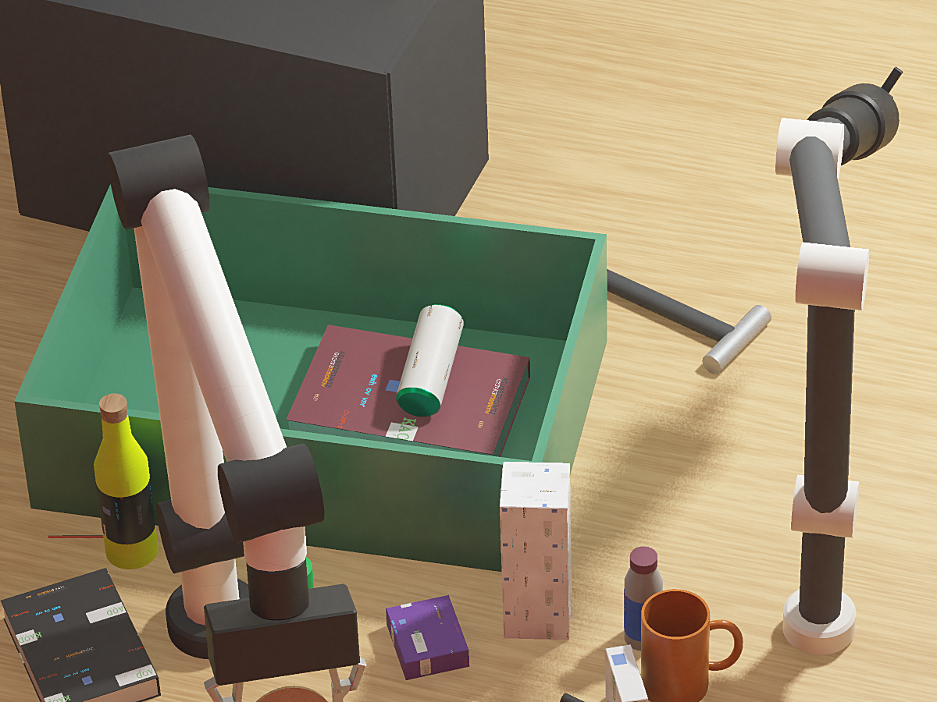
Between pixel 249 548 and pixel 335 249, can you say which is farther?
pixel 335 249

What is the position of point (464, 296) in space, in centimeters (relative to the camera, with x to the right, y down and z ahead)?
(-0.4, -6.6, 438.9)

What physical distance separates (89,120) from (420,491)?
710 mm

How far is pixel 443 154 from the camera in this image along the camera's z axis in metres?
4.483

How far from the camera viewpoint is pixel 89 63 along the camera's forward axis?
4.388 meters

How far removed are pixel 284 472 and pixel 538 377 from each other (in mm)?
873

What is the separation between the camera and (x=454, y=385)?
169.35 inches

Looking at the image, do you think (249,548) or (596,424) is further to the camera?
(596,424)

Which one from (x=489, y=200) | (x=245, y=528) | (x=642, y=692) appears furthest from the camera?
(x=489, y=200)

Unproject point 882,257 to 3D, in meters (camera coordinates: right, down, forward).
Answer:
(0.509, -0.116, 4.504)

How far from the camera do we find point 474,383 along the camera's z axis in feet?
14.119

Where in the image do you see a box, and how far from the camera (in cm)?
(536, 550), 395.3 cm

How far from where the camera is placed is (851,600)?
4.037 metres

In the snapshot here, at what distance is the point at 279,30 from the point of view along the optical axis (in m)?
4.290

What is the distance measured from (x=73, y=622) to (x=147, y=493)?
0.548 ft

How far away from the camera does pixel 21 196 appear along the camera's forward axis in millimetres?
4585

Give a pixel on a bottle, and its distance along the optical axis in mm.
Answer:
[124, 490], 4061 mm

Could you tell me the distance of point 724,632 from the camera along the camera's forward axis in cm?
404.8

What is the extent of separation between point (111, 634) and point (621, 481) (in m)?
0.624
